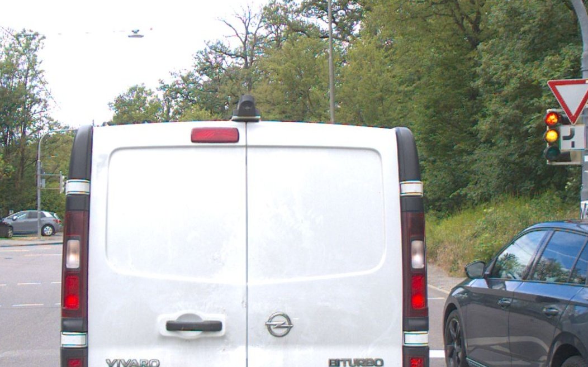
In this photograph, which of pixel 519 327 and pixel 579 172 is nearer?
pixel 519 327

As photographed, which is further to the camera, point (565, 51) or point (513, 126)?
point (513, 126)

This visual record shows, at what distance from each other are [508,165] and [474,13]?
6.55 metres

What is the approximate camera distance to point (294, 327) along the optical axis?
4199 mm

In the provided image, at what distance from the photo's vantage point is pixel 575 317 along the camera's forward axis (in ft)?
19.7

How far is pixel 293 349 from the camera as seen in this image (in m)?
4.13

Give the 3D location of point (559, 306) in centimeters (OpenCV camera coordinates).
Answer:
(178, 79, 617)

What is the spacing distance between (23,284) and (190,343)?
1528 cm

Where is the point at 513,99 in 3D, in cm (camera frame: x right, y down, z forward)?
(629, -230, 2642)

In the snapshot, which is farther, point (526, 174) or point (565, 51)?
point (526, 174)

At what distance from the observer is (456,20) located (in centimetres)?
3247

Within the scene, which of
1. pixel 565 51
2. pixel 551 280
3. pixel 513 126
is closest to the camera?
pixel 551 280

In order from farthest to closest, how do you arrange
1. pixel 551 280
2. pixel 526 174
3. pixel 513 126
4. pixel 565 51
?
1. pixel 526 174
2. pixel 513 126
3. pixel 565 51
4. pixel 551 280

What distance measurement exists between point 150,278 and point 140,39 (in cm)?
2798

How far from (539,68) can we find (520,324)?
17842 mm

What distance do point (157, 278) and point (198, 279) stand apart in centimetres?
19

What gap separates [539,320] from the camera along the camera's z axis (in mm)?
6471

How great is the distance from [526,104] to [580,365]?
18508 millimetres

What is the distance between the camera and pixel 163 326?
4.23 m

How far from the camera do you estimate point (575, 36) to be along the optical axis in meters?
25.0

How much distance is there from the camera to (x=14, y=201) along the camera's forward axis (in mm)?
64886

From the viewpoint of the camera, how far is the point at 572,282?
6.23 meters

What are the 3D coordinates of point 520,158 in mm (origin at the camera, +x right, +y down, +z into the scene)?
(6818, -703, 27763)
